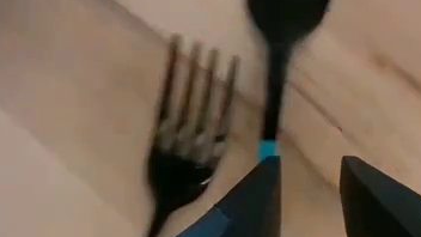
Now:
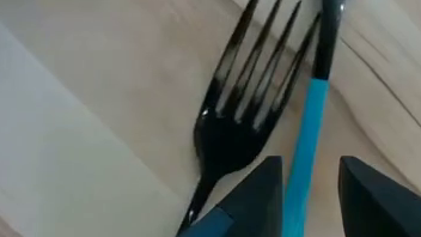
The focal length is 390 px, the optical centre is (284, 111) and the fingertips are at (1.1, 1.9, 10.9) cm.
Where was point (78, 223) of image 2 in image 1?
out of view
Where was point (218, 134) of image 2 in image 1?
[170, 166]
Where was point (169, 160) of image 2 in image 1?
[124, 194]
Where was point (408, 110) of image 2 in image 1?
[351, 139]
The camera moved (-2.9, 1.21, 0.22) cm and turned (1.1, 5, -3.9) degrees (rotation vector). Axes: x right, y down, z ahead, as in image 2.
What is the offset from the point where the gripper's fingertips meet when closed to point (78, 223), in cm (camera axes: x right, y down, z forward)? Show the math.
Match in image 1: out of view, so can't triangulate
Estimated depth ≈ 12.2 cm
Right of the camera = (x - centre x) * depth / focal length = (78 - 284) * 12.2 / 390 = -6.4 cm
Down from the camera = (y - centre y) * depth / focal length = (223 - 111) * 12.2 / 390 = 3.5 cm
Offset = (right, down, depth) - fingertips = (-6.4, 3.5, 12.2) - (1.1, 1.9, 10.9) = (-7.5, 1.6, 1.3) cm
Between the fingers? no
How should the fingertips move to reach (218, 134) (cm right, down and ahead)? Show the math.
Match in image 1: (170, 166)
Lens distortion: small
Corrected for the turn = (170, 166) rotated by (-1.1, -5, 3.9) degrees = (128, 166)
Parallax in x = 128 - 218 = -90 px
Pixels from centre = 128 - 284 = -156 px
Depth = (focal length * move right - pixels from centre * move ahead) / parallax = (390 * (-2.9) - (-156) * 0.22) / (-90) = (-1131 - (-34.32)) / (-90) = -1096.68 / (-90) = 12.2 cm
Right of the camera = (x - centre x) * depth / focal length = (218 - 284) * 12.2 / 390 = -2.1 cm
Down from the camera = (y - centre y) * depth / focal length = (134 - 111) * 12.2 / 390 = 0.7 cm
Offset = (right, down, depth) - fingertips = (-2.1, 0.7, 12.2) - (1.1, 1.9, 10.9) = (-3.2, -1.2, 1.3) cm
Between the fingers? no
